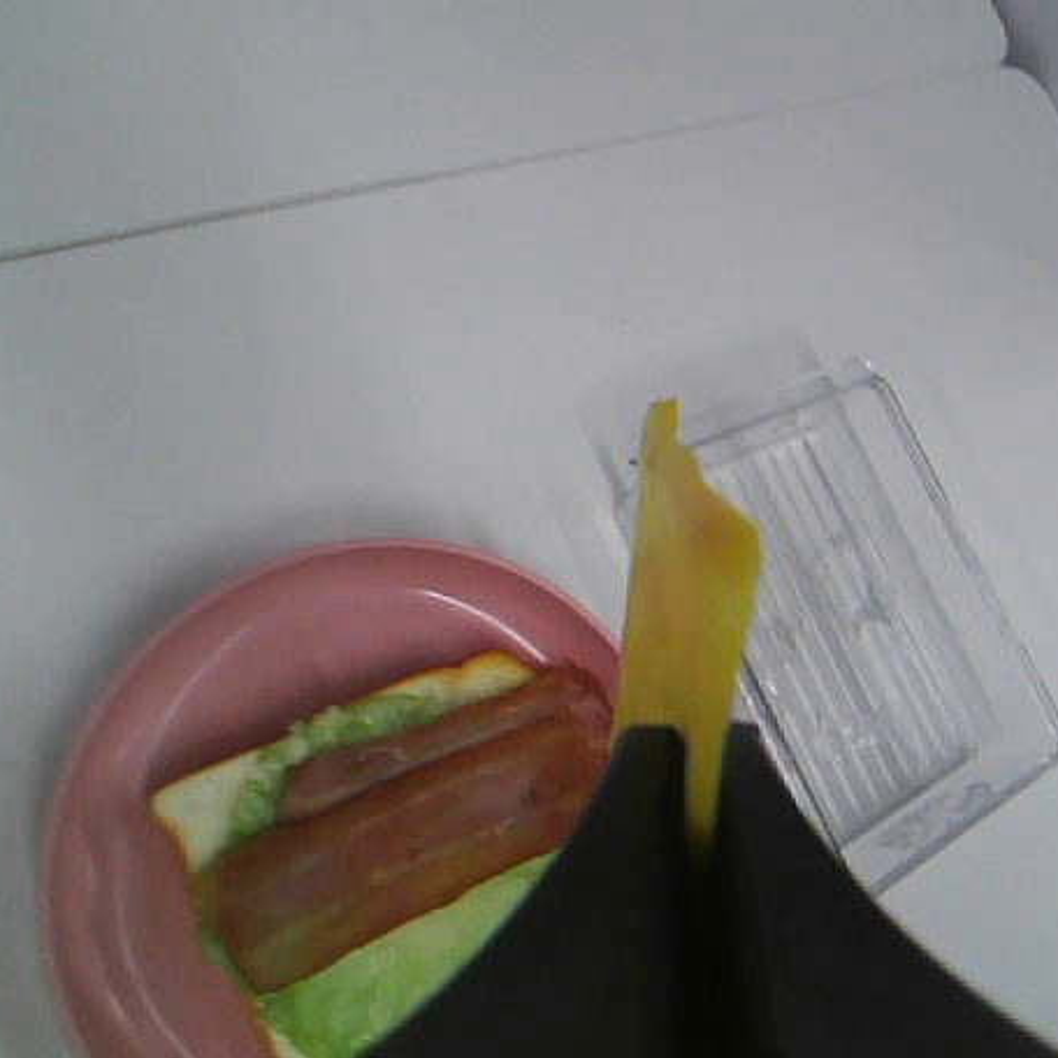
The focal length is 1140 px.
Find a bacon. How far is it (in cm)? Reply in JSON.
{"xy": [316, 887], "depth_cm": 35.4}
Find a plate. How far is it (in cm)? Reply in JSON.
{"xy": [325, 625], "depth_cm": 40.6}
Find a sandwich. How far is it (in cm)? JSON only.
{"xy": [356, 852], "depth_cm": 36.0}
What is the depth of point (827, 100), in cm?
62.0
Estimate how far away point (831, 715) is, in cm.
50.0
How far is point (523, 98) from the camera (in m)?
0.527
